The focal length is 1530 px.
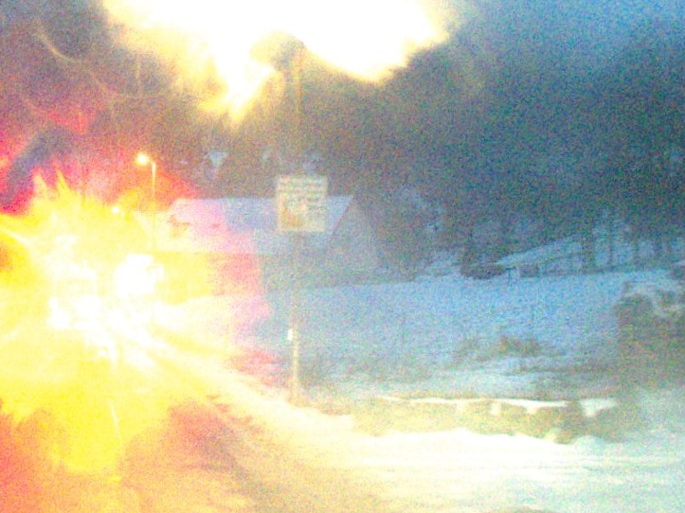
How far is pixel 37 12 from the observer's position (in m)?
49.7

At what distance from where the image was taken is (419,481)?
12.4 m

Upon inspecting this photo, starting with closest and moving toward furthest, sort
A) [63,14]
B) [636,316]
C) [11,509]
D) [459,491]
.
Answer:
[11,509] < [459,491] < [636,316] < [63,14]

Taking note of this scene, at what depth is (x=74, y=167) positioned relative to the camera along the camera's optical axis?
234 feet

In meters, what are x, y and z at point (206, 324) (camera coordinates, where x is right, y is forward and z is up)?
(-6.42, 72.12, -3.05)

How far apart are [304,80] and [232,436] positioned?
257 inches

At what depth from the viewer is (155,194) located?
2831 inches

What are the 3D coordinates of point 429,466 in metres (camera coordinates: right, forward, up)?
(0.74, 13.30, -1.72)

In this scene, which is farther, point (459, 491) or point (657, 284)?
point (657, 284)

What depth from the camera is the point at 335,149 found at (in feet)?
68.7

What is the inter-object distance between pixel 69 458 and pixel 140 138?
58.6 m

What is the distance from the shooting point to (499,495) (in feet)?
37.9

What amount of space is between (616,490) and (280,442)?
5146mm

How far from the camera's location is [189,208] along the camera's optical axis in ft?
237

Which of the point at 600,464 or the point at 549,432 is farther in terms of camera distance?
the point at 549,432

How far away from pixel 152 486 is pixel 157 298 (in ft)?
198

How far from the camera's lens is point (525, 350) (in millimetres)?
35056

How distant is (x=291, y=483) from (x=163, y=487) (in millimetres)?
1039

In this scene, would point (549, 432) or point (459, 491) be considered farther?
point (549, 432)

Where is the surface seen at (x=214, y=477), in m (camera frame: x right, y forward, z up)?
(-1.08, 12.90, -1.79)

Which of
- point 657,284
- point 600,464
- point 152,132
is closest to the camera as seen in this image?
point 600,464

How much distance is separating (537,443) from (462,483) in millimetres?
2666

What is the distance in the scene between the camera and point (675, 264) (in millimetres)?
29624
